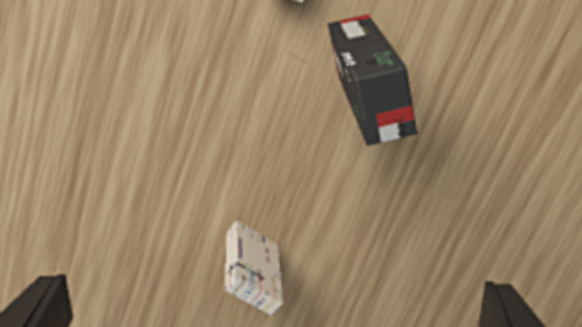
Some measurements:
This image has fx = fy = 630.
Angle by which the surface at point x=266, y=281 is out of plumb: 1 deg
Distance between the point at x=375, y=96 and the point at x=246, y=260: 14 cm
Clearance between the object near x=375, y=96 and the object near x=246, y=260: 10 cm
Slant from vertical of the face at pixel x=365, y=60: 0 deg
